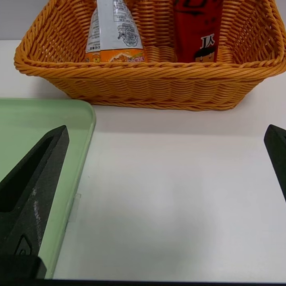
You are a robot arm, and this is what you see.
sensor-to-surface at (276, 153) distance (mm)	114
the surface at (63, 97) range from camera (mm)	367
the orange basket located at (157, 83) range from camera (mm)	278
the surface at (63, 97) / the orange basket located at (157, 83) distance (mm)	156
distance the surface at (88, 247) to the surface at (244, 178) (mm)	172
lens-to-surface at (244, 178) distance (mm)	273
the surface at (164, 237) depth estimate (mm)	239
